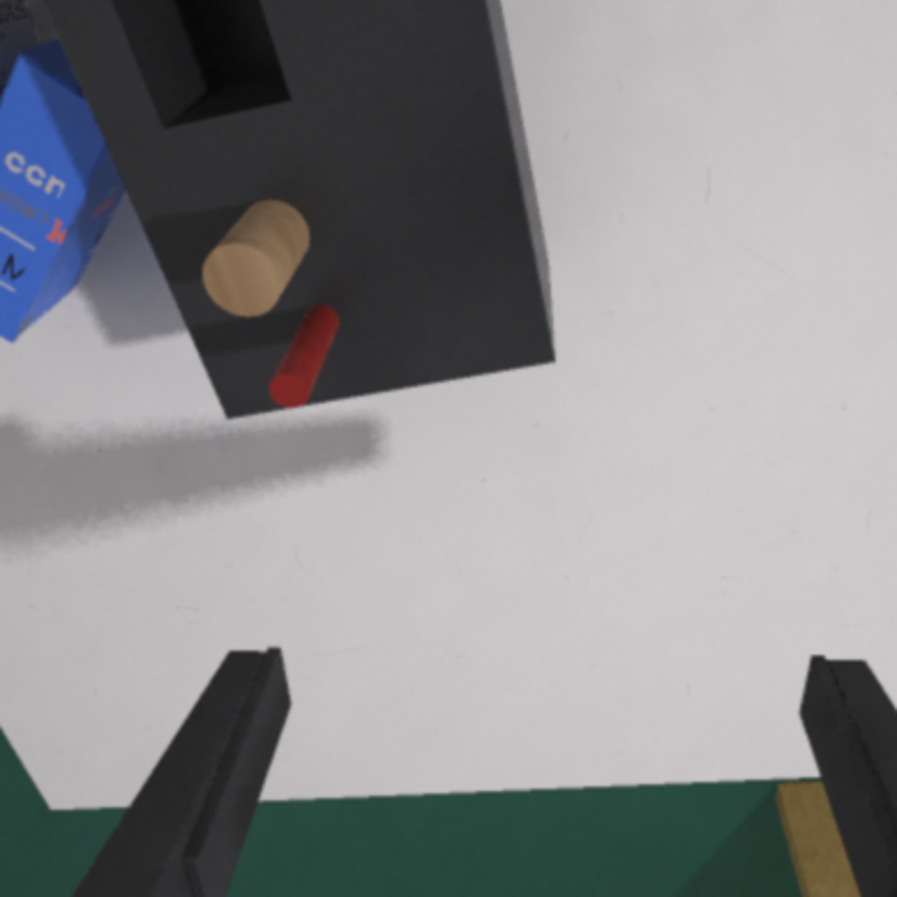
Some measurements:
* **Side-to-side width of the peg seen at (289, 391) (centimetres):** 0.7
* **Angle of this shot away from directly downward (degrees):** 33
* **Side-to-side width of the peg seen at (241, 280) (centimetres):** 1.3
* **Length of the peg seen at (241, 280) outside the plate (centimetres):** 2.4
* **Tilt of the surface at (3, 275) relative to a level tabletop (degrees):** 0
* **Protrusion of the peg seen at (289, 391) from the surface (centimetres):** 3.0
